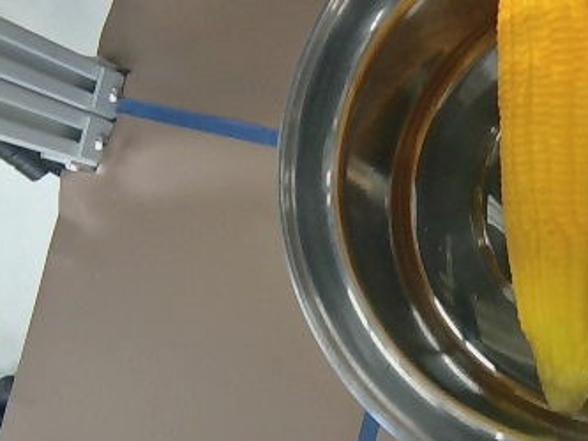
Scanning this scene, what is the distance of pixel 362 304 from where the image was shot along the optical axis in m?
0.303

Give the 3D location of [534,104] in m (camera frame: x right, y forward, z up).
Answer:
(0.092, 0.307, 0.044)

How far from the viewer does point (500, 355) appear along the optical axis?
345mm

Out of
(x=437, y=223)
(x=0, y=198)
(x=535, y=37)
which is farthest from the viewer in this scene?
(x=0, y=198)

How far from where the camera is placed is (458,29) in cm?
34.4

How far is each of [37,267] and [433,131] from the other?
35.0 centimetres

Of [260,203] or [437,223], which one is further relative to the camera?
[260,203]

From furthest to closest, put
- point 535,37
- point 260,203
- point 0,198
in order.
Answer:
point 0,198 > point 260,203 > point 535,37

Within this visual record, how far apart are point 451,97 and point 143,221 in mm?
210

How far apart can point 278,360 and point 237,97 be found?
0.152m

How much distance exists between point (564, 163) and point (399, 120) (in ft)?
0.258

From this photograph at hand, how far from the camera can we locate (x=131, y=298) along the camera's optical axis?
0.489 meters

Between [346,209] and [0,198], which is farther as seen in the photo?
[0,198]

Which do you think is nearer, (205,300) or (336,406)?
(336,406)

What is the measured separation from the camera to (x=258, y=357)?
0.447 m

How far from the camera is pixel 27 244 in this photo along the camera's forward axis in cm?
61.4

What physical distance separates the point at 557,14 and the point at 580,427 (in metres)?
0.155

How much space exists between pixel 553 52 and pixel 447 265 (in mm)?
107

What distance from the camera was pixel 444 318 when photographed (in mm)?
354

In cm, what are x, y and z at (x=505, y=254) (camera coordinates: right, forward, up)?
(9.5, 36.2, -1.5)

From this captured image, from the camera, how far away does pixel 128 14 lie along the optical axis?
1.703ft

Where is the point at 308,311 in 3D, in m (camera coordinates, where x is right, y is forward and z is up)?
(0.005, 0.303, -0.034)

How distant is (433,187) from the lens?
14.52 inches
